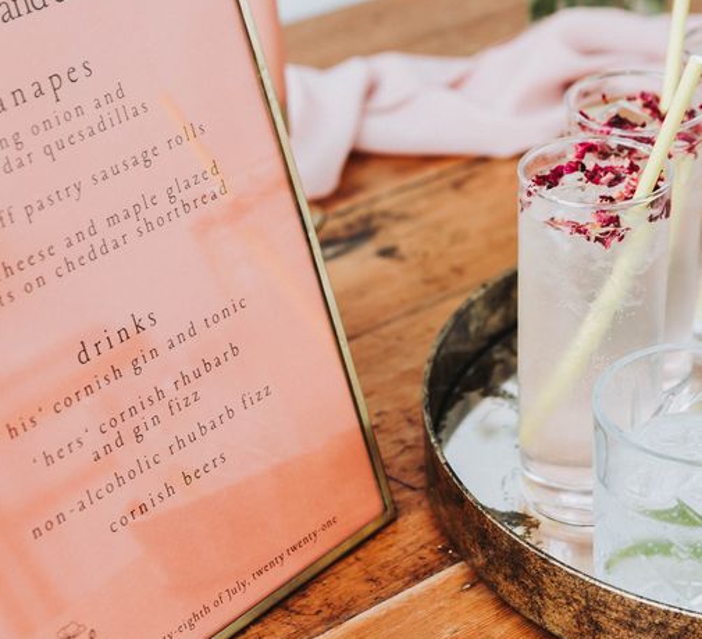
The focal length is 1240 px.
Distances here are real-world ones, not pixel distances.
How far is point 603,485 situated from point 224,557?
0.19m

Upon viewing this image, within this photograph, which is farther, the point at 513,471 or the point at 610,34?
the point at 610,34

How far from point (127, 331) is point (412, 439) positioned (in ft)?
0.81

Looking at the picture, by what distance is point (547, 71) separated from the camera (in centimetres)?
112

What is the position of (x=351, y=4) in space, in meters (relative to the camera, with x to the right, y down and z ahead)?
(0.00, -0.38, 1.48)

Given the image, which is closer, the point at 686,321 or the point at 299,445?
the point at 299,445

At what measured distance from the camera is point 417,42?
1.33m

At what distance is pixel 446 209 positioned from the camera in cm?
105

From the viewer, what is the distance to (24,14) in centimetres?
54

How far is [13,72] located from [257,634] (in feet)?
0.98

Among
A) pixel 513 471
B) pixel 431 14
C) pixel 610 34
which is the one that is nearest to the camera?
pixel 513 471

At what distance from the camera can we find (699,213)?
77cm

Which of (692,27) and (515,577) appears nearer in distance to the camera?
(515,577)

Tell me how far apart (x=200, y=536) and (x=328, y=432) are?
91 mm

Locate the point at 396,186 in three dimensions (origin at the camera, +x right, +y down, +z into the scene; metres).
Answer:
(0.04, -0.12, 1.09)

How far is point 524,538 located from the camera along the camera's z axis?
0.62 meters

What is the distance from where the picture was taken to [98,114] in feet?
1.84

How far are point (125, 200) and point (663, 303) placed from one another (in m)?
0.30

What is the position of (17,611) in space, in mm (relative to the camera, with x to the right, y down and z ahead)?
(-146, 128, 551)

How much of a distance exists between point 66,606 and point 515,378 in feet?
1.13

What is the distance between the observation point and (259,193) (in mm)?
626

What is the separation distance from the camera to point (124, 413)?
1.91 feet

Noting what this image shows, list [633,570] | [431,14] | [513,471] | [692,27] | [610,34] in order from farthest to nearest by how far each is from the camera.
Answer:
[431,14] > [610,34] > [692,27] > [513,471] > [633,570]
